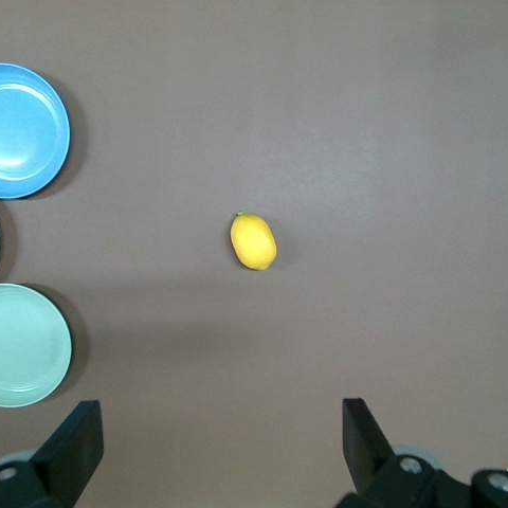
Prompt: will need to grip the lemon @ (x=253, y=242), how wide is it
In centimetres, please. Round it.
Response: 6 centimetres

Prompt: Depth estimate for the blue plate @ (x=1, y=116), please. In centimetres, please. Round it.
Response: 62 centimetres

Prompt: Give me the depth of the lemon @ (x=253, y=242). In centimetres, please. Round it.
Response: 58 centimetres

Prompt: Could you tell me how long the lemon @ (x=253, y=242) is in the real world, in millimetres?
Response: 93 millimetres

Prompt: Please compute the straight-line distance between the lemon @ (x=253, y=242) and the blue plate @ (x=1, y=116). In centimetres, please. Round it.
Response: 44 centimetres

